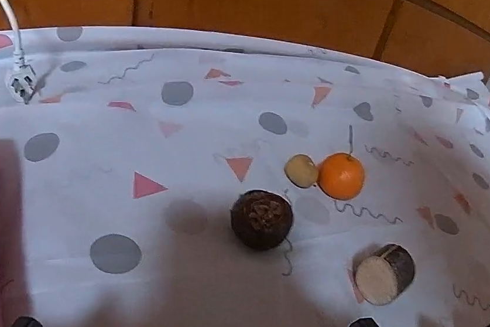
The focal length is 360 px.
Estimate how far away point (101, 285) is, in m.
0.20
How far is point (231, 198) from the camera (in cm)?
26.6
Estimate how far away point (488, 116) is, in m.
0.49
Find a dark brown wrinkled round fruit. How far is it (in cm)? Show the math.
Position in the image: (260, 215)
Opposite edges: (240, 196), (283, 240)
Apparent size = sqrt((283 - 240)^2 + (240 - 196)^2) = 62 px
Physical size ≈ 4.1 cm
Distance = focal length * physical size / apparent size = 360 * 4.1 / 62 = 23.8 cm
